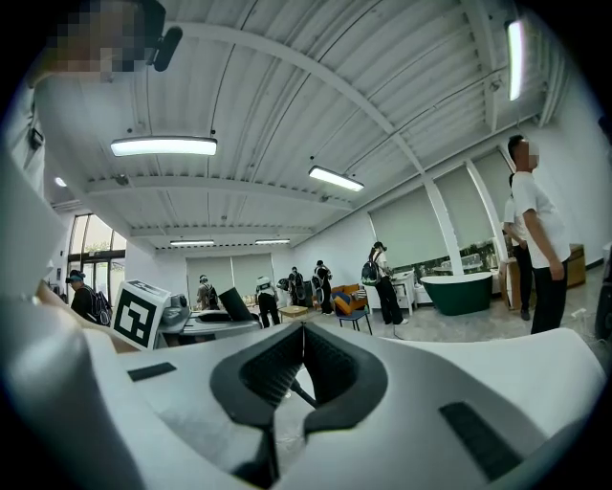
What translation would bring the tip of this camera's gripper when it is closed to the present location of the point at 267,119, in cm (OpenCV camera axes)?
(-40.2, -139.9, 107.0)

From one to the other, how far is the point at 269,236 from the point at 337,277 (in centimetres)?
231.7

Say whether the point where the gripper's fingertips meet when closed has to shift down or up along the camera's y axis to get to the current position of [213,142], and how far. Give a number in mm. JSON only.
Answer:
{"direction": "up", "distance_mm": 1034}

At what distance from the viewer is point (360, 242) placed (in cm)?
361.8

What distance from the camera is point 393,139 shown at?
1487 mm

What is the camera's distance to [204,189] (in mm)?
1687

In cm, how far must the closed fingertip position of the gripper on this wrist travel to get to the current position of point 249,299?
450.5

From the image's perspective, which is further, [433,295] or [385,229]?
[385,229]

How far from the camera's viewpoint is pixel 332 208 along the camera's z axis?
354.7 cm

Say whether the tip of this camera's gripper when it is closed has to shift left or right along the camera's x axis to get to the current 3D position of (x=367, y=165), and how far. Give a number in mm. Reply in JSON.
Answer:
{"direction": "right", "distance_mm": 1047}

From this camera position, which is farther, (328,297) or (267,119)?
(328,297)

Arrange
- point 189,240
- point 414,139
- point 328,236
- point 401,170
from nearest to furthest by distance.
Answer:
1. point 414,139
2. point 401,170
3. point 189,240
4. point 328,236

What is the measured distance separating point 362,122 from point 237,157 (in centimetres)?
161.7

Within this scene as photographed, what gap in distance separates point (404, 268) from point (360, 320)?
1483 millimetres

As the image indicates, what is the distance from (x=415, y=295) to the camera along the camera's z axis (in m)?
2.408

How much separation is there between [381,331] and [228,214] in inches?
141.54

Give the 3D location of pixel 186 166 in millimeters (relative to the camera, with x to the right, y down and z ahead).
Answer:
(-1545, -1068, 1396)

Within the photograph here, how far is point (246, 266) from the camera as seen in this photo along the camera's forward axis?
4212 millimetres

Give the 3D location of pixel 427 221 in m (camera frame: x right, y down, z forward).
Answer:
(2.416, -0.542, 2.364)

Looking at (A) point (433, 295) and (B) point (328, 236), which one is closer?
(A) point (433, 295)

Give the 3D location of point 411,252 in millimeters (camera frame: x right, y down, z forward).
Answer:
(2226, 73, 2676)

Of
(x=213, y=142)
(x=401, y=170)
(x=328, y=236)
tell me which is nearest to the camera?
(x=213, y=142)

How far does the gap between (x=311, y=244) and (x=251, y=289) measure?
240.3 cm

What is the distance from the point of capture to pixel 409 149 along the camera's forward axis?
5.422 feet

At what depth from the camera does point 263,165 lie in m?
1.810

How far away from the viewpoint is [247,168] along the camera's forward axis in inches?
70.96

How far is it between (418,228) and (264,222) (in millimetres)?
3528
